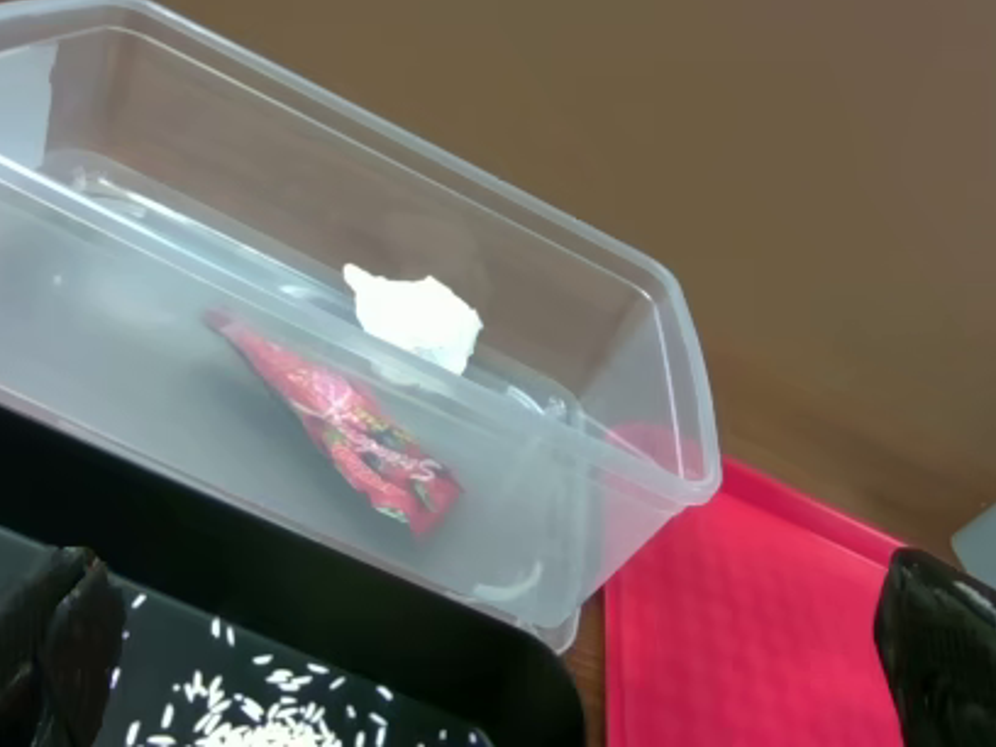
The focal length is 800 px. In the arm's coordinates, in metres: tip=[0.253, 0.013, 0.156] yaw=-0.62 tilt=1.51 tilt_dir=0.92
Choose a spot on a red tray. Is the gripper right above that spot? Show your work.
Red tray: pixel (745, 596)
Spot straight below the gripper: below the image
Error right in the image ~ 0.219 m
Error up in the image ~ 0.204 m
Image right, in the arm's axes = (cos(yaw), sin(yaw)) = (cos(-0.62), sin(-0.62)) = (0.814, -0.581)
Image up, in the arm's axes = (-sin(yaw), cos(yaw)) = (0.581, 0.814)
Move = error right * image right + error up * image up = 0.219 * (0.814, -0.581) + 0.204 * (0.581, 0.814) = (0.297, 0.039) m
Target = tip + move = (0.253, 0.013) + (0.297, 0.039) = (0.550, 0.052) m
Distance to move = sqrt(0.297**2 + 0.039**2) = 0.300 m
Lined up (within 0.02 m)? 0.300 >= 0.02, so no
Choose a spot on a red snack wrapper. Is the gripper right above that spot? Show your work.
Red snack wrapper: pixel (391, 474)
Spot straight below the gripper: below the image
Error right in the image ~ 0.017 m
Error up in the image ~ 0.148 m
Image right, in the arm's axes = (cos(yaw), sin(yaw)) = (cos(-0.62), sin(-0.62)) = (0.814, -0.581)
Image up, in the arm's axes = (-sin(yaw), cos(yaw)) = (0.581, 0.814)
Move = error right * image right + error up * image up = 0.017 * (0.814, -0.581) + 0.148 * (0.581, 0.814) = (0.100, 0.111) m
Target = tip + move = (0.253, 0.013) + (0.100, 0.111) = (0.353, 0.124) m
Distance to move = sqrt(0.100**2 + 0.111**2) = 0.149 m
Lined up (within 0.02 m)? 0.149 >= 0.02, so no
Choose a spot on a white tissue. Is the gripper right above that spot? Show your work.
White tissue: pixel (413, 316)
Spot straight below the gripper: below the image
Error right in the image ~ 0.014 m
Error up in the image ~ 0.259 m
Image right, in the arm's axes = (cos(yaw), sin(yaw)) = (cos(-0.62), sin(-0.62)) = (0.814, -0.581)
Image up, in the arm's axes = (-sin(yaw), cos(yaw)) = (0.581, 0.814)
Move = error right * image right + error up * image up = 0.014 * (0.814, -0.581) + 0.259 * (0.581, 0.814) = (0.162, 0.203) m
Target = tip + move = (0.253, 0.013) + (0.162, 0.203) = (0.415, 0.216) m
Distance to move = sqrt(0.162**2 + 0.203**2) = 0.260 m
Lined up (within 0.02 m)? 0.260 >= 0.02, so no
